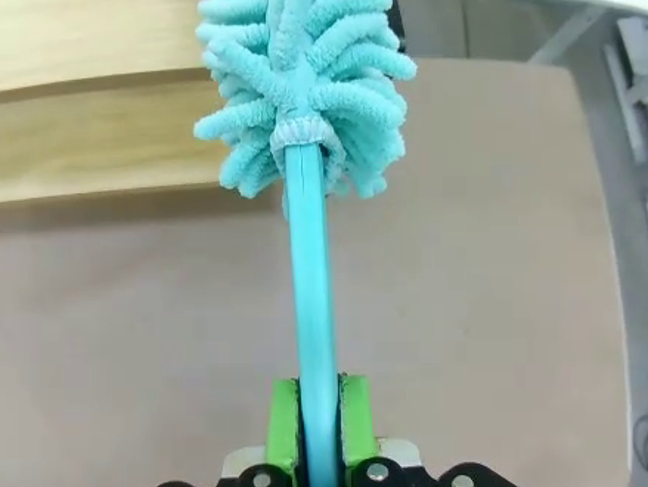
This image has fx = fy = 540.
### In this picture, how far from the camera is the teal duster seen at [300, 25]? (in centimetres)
Roughly 13.2cm.

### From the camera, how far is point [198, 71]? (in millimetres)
Roughly 242mm.

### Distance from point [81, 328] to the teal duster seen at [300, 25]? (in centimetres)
Roughly 48.6cm.

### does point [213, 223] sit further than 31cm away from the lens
Yes.

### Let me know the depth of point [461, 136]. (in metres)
Roughly 0.640m.

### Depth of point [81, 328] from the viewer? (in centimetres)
Roughly 52.2cm.

